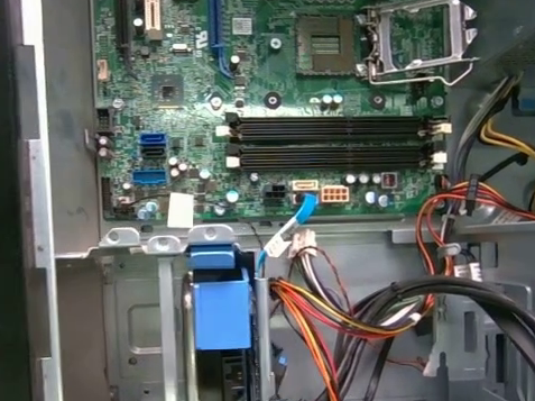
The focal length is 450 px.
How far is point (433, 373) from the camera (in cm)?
28.4
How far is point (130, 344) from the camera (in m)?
0.324
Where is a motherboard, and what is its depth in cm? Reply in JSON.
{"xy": [239, 102], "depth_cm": 30.7}
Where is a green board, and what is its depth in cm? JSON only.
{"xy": [169, 96], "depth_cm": 30.4}
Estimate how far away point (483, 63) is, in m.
0.288
